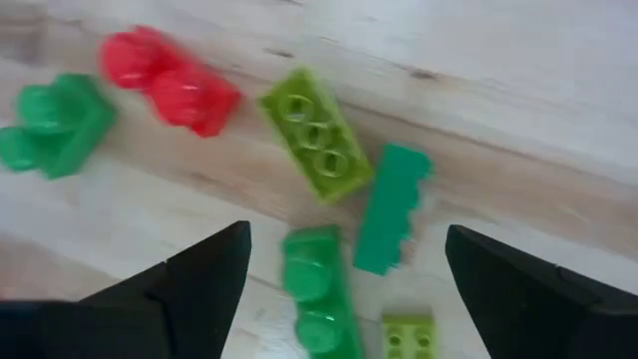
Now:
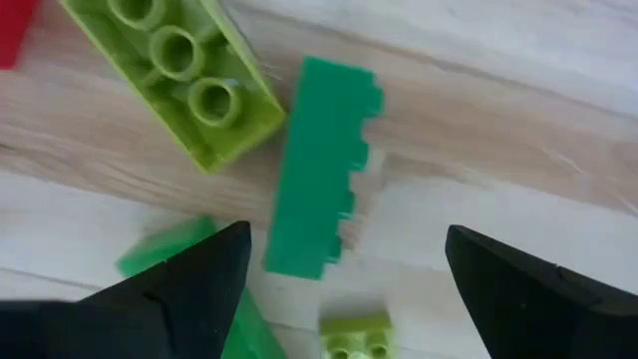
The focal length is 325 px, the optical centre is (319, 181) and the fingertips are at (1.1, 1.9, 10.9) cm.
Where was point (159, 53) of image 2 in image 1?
[303, 134]
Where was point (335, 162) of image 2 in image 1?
[399, 203]
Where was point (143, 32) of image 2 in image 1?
[295, 123]
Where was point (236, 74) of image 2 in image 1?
[345, 149]
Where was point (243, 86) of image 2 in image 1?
[348, 155]
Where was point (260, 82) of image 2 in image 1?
[359, 154]
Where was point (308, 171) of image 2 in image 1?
[383, 207]
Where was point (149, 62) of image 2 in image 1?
[296, 138]
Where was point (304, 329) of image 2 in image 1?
[370, 319]
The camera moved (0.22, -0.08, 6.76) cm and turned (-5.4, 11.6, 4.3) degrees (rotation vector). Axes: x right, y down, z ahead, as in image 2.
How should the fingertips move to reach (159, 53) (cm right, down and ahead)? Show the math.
In image 1: (303, 134)
Lens distortion: small
With the camera's turn undone = (303, 134) rotated by (5.4, -11.6, -4.3) degrees = (230, 104)
Shift in x = 230 − 159 = 71 px
Pixels from centre = 230 − 319 = -89 px
Depth = (focal length × move right − pixels from centre × move ahead) ÷ shift = (325 × 0.22 − (-89) × 6.76) ÷ 71 = (71.5 − (-601.64)) ÷ 71 = 673.14 ÷ 71 = 9.5 cm
Right of the camera = (x − centre x) × depth ÷ focal length = (159 − 319) × 9.5 ÷ 325 = -4.7 cm
Down from the camera = (y − centre y) × depth ÷ focal length = (53 − 181) × 9.5 ÷ 325 = -3.7 cm
Offset = (right, down, depth) − fingertips = (-4.7, -3.7, 9.5) − (1.1, 1.9, 10.9) = (-5.8, -5.6, -1.4) cm
Would the fingertips close on that exact spot? no
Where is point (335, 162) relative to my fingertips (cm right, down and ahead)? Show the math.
In image 1: (399, 203)
Lens distortion: small
With the camera's turn undone = (399, 203) rotated by (5.4, -11.6, -4.3) degrees = (332, 169)
Shift in y = 169 − 162 = 7 px, too small to triangulate
Estimated depth ≈ 9.9 cm
Right of the camera = (x − centre x) × depth ÷ focal length = (335 − 319) × 9.9 ÷ 325 = 0.5 cm
Down from the camera = (y − centre y) × depth ÷ focal length = (162 − 181) × 9.9 ÷ 325 = -0.6 cm
Offset = (right, down, depth) − fingertips = (0.5, -0.6, 9.9) − (1.1, 1.9, 10.9) = (-0.6, -2.5, -1.0) cm
Would the fingertips close on that exact spot? no
